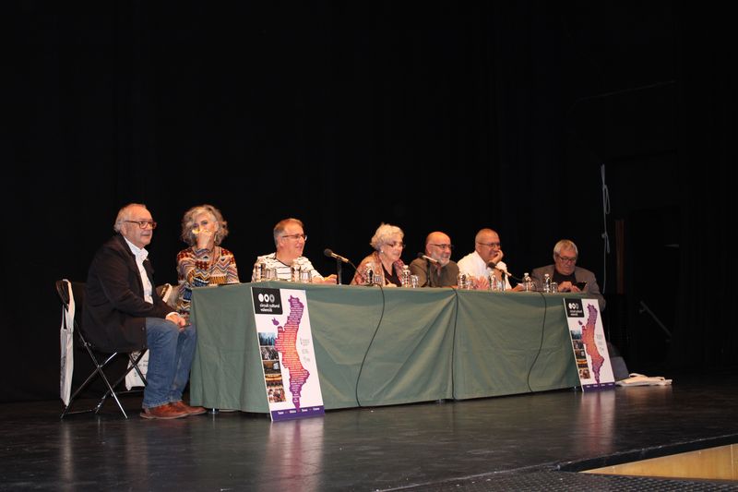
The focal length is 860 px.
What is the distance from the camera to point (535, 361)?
5.31m

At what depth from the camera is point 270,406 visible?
12.4ft

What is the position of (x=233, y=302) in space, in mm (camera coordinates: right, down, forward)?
(-638, 266, 4070)

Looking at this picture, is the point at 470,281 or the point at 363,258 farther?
the point at 363,258

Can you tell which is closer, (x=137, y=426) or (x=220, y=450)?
(x=220, y=450)

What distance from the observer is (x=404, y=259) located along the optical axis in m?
7.57

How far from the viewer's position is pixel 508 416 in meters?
3.91

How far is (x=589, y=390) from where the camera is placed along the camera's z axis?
5395 millimetres

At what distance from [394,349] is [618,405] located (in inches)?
46.4

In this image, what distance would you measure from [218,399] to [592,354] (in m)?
2.53

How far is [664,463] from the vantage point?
9.36 feet

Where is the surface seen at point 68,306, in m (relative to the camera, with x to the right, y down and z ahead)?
(-1.51, 0.30, 4.33)

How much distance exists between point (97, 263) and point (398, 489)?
8.28ft

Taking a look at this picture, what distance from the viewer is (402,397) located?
4594 millimetres

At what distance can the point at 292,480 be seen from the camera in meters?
2.33

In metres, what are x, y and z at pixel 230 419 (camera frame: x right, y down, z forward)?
(-0.64, 0.80, 3.97)

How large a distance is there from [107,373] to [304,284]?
2.19m

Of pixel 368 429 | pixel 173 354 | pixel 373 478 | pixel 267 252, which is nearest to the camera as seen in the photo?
pixel 373 478

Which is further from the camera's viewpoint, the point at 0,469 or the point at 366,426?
the point at 366,426

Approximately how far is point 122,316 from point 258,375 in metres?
0.81

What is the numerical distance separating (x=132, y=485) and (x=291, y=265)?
9.10 feet

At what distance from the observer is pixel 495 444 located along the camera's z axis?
118 inches

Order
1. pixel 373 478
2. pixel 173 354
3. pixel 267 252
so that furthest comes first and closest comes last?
pixel 267 252 → pixel 173 354 → pixel 373 478
